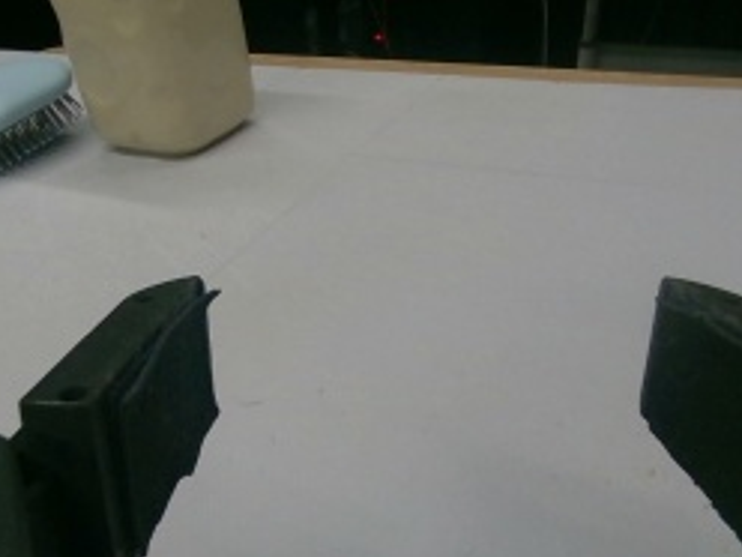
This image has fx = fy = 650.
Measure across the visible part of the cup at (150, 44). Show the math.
Real span ≈ 9.3 cm
Edges: (72, 60), (240, 26)
Apparent span = √((240 − 72)² + (60 − 26)²) = 171 px
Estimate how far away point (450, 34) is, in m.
1.789
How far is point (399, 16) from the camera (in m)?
1.910
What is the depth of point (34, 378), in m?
0.219
